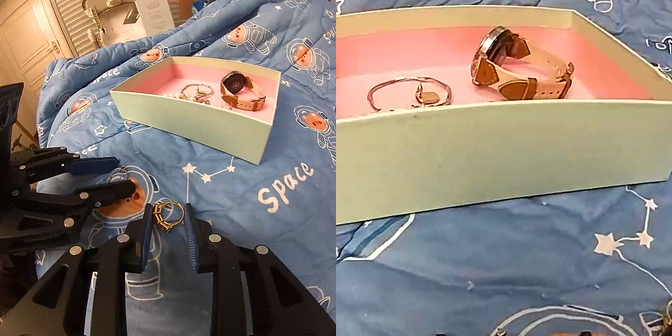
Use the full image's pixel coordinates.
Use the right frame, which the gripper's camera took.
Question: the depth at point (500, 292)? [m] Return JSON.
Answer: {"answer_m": 0.133}

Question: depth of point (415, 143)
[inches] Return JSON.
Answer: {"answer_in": 5.5}

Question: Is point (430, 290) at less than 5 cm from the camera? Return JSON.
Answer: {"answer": false}

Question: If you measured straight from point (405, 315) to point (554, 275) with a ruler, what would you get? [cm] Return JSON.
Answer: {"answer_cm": 5.8}

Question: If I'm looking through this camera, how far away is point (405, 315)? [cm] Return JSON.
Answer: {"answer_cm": 12.1}

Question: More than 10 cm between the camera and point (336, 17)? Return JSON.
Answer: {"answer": true}

